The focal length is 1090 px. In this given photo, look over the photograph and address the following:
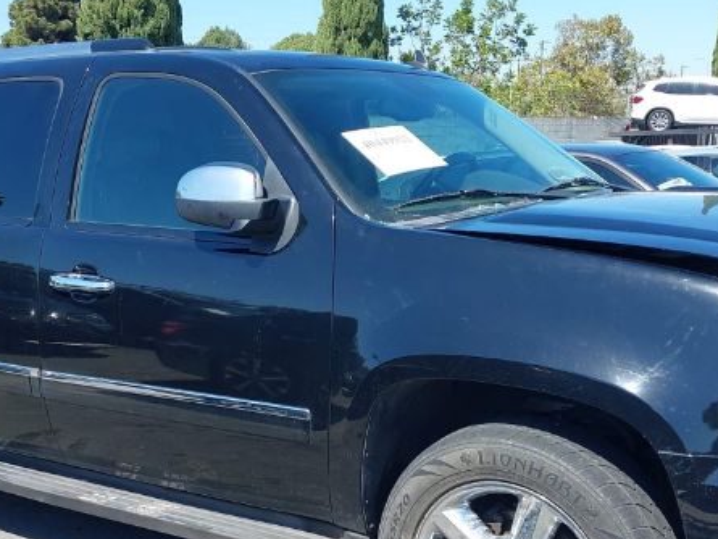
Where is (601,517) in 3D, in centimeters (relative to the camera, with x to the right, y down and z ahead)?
(62, 63, 273)

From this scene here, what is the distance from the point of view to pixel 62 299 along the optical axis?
3.81 meters

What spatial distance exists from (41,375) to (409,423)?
146 cm

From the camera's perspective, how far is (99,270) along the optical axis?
370cm

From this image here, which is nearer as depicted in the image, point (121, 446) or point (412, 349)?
point (412, 349)

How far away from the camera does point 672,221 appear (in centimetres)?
308

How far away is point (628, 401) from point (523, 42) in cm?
2739

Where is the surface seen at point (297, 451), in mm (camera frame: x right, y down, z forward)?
(-187, 554, 3303)

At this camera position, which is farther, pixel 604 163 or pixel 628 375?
pixel 604 163

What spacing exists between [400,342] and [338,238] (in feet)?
1.32

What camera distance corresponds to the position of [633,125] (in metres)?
27.2

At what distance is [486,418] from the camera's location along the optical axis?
3144mm

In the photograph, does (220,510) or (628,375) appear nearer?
(628,375)

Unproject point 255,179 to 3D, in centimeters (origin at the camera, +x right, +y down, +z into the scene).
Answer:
(-31, -27, 329)

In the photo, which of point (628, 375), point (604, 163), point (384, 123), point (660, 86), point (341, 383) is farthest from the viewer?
point (660, 86)

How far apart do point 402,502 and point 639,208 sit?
1.15 m

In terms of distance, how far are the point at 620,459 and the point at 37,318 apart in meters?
2.12

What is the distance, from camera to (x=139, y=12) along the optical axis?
23341 mm

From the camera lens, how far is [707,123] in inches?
1031

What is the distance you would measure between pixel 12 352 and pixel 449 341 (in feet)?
6.04

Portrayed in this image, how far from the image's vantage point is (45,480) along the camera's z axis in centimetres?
401

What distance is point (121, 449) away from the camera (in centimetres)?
378

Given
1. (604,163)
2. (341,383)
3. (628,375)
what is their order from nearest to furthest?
1. (628,375)
2. (341,383)
3. (604,163)
